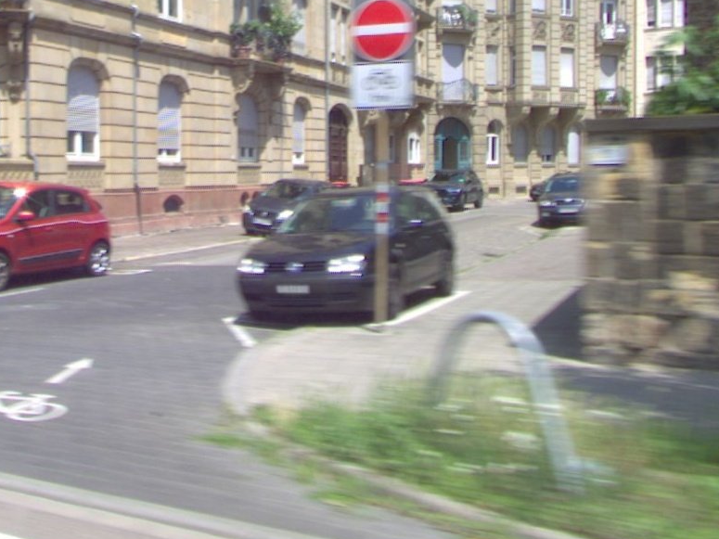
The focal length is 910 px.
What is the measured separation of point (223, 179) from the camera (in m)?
26.8

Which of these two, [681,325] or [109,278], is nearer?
[681,325]

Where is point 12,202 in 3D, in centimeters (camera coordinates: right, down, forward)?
(-572, -102, 1438)

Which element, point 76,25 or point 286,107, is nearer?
point 76,25

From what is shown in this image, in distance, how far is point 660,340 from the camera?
7629 mm

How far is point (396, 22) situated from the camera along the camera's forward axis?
9.03 metres

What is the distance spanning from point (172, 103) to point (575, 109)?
33.4 metres

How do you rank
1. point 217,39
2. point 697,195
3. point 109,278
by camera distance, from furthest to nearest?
1. point 217,39
2. point 109,278
3. point 697,195

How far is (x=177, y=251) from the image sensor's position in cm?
1911

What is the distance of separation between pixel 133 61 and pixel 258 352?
1533cm

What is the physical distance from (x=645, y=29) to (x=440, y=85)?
15.9 m

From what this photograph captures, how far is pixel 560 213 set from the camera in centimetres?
2775

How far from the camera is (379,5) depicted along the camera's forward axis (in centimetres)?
905

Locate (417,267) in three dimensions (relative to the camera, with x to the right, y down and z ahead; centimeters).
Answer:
(63, -4, 1097)

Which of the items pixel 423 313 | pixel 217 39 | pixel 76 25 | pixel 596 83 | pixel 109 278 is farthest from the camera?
pixel 596 83

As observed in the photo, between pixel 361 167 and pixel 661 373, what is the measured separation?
101 feet

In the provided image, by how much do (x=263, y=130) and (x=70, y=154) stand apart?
10.1 metres

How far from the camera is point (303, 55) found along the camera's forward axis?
109 ft

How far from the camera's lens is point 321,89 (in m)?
34.2

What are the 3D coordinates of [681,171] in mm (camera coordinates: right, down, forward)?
(2319, -723, 7416)

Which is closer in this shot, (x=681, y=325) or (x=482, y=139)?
(x=681, y=325)

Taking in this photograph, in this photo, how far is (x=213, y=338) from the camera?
31.1ft

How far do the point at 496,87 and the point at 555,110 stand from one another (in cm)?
341
